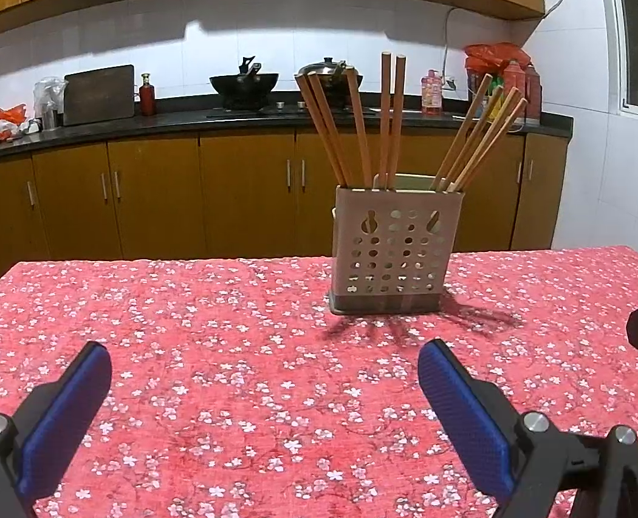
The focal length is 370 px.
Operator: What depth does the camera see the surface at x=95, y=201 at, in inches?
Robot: That's 51.3 inches.
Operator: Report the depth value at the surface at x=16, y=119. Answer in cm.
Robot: That's 141.7 centimeters.
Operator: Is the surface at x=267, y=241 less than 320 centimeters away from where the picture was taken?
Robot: yep
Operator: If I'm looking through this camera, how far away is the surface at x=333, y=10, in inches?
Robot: 65.7 inches.
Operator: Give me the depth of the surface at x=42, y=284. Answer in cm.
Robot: That's 40.5 centimeters.
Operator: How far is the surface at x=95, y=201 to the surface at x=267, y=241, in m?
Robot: Roughly 0.743 meters.
